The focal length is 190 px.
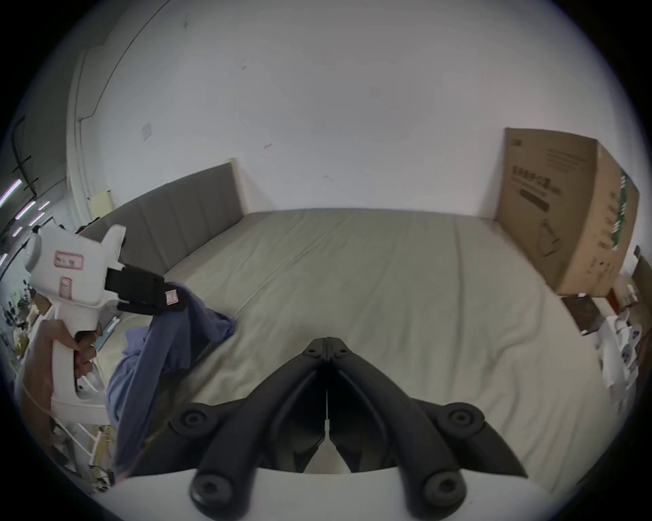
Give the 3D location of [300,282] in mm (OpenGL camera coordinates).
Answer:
(-69, -57, -512)

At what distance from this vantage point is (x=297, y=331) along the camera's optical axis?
378mm

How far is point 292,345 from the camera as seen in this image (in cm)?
35.0

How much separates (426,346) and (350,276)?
0.868ft

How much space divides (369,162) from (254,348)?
2.928 feet

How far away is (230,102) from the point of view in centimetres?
80.0

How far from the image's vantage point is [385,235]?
2.237 ft

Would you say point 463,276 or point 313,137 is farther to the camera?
point 313,137

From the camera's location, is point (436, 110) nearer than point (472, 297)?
No

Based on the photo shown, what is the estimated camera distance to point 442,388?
233mm

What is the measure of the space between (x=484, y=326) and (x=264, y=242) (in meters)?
0.770

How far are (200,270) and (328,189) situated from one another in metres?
0.729

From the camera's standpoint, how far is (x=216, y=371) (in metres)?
0.299

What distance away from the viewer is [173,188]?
2.147 ft

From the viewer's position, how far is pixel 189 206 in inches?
29.64

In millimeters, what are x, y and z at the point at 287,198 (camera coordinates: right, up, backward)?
(-226, 363, -1073)

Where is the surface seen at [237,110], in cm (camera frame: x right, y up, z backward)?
(-51.9, 88.1, -82.5)

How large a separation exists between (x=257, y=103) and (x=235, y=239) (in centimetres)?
76.9

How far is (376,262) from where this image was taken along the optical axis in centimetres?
54.8

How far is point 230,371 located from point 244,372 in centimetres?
3.2

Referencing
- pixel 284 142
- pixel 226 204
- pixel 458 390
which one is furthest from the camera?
pixel 226 204

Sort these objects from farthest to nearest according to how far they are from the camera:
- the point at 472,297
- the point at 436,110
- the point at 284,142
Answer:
1. the point at 284,142
2. the point at 436,110
3. the point at 472,297

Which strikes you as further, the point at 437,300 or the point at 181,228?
the point at 181,228
